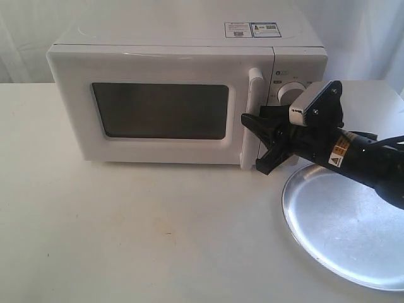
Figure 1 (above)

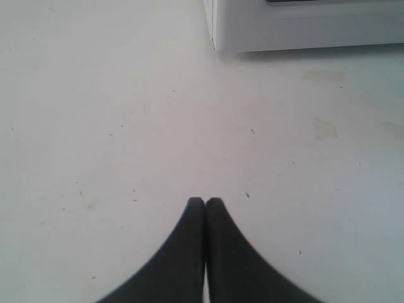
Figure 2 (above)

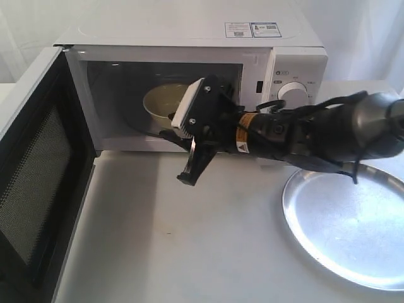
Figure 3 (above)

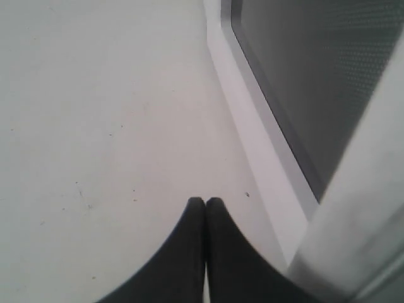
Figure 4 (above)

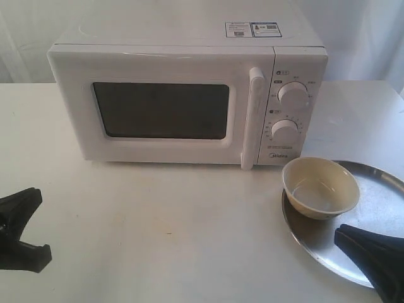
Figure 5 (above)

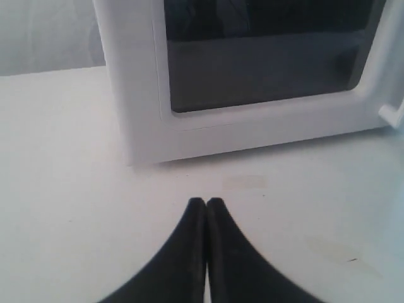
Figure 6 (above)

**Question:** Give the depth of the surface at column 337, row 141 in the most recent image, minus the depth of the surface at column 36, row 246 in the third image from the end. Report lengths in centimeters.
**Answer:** 24

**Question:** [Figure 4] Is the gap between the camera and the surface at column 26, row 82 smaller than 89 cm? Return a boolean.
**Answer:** True

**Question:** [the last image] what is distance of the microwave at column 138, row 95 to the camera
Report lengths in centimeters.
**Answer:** 29

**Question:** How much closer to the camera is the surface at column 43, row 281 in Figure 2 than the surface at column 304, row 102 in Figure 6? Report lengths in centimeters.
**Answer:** 18

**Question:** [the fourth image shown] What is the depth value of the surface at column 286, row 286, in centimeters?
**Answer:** 6

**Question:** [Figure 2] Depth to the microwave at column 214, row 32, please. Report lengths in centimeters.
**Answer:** 37

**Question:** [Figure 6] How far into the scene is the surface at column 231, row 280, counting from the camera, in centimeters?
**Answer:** 7

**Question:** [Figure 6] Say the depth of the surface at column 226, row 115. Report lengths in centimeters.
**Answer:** 35

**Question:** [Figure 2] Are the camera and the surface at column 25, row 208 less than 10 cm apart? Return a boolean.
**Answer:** False

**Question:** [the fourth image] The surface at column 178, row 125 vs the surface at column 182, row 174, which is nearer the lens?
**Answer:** surface at column 182, row 174

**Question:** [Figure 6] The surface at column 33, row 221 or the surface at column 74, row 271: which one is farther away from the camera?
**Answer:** surface at column 33, row 221

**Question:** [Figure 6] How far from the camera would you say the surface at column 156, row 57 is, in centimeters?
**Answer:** 27

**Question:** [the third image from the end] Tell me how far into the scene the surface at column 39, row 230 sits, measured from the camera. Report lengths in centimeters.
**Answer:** 23

